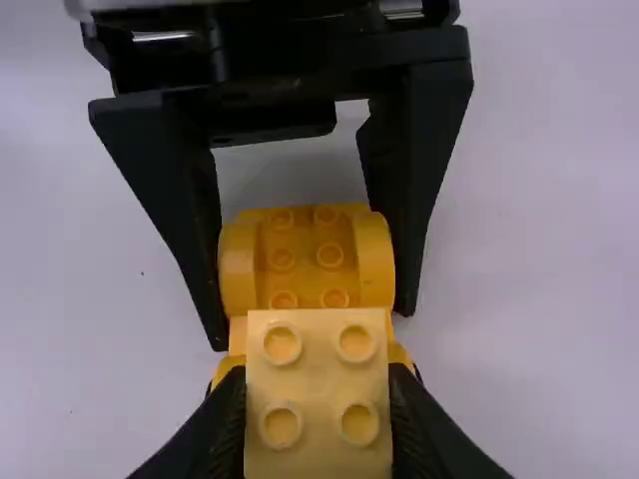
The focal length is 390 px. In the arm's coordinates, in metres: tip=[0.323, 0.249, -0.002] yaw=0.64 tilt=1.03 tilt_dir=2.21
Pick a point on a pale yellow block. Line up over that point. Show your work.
Pale yellow block: pixel (319, 394)
Spot straight below the gripper: (323, 387)
Offset right in the picture ≈ 0.000 m
Offset up in the picture ≈ -0.004 m
Picture right, in the arm's axes = (cos(yaw), sin(yaw)) = (cos(0.64), sin(0.64)) = (0.802, 0.597)
Picture up, in the arm's axes = (-sin(yaw), cos(yaw)) = (-0.597, 0.802)
Move = offset right × picture right + offset up × picture up = 0.000 × (0.802, 0.597) + (-0.004) × (-0.597, 0.802) = (0.002, -0.003) m
New position = tip + move = (0.323, 0.249) + (0.002, -0.003) = (0.325, 0.246) m
Length of the move = √(0.002² + (-0.003)²) = 0.004 m
Lined up to begin with (within 0.02 m)? 0.004 < 0.02, so yes
